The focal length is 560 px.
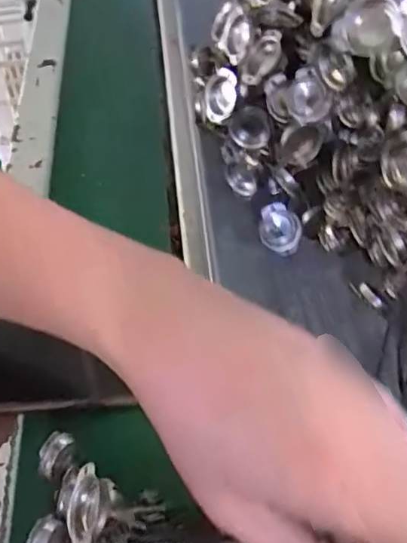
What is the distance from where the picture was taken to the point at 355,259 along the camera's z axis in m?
0.384

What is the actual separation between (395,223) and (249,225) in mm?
115

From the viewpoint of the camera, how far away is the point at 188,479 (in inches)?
8.41

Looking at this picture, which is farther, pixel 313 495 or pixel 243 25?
pixel 243 25

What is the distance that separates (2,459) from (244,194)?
238 millimetres

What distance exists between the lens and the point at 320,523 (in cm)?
19.0

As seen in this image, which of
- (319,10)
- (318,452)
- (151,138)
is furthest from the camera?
(151,138)

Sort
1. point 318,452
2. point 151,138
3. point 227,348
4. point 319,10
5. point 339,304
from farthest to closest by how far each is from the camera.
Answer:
point 151,138
point 339,304
point 319,10
point 227,348
point 318,452

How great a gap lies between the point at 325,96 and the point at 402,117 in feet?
0.190

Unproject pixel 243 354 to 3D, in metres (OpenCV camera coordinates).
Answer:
(0.015, 0.031, 0.212)

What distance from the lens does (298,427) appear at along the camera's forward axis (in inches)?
7.60

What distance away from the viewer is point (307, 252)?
390 millimetres

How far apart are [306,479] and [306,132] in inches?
8.96

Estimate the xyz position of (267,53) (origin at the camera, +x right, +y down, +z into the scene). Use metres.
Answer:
(0.043, -0.145, 0.371)

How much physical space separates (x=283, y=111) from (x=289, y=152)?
0.130ft

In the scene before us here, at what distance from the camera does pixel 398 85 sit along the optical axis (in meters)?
0.320

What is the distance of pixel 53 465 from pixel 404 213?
0.238 meters

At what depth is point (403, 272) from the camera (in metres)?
0.377

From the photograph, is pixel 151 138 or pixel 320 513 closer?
pixel 320 513

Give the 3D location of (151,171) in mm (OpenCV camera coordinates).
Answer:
(-66, -126, 703)

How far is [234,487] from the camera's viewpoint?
0.663ft

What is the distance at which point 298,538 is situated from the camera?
213mm

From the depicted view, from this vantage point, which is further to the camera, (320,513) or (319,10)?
(319,10)
